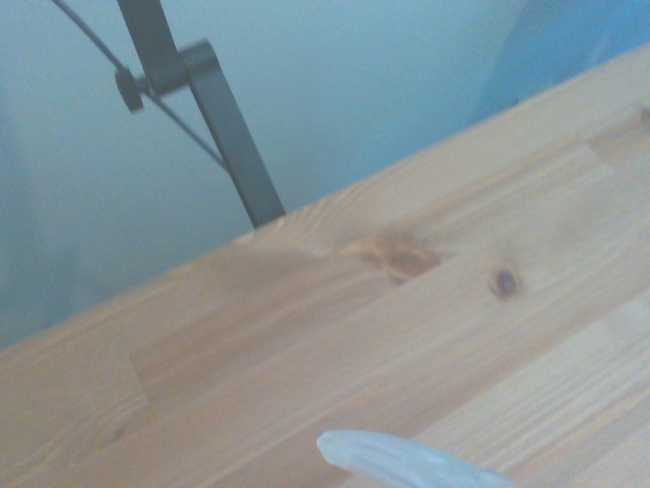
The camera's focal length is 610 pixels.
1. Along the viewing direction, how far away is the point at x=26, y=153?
722mm, roughly.
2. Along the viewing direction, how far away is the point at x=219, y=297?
418mm, roughly.
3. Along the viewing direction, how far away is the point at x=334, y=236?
451mm, roughly.
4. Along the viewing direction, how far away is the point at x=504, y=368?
381mm, roughly.
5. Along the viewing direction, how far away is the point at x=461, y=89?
1027mm, roughly.
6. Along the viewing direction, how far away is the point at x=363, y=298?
415mm, roughly.
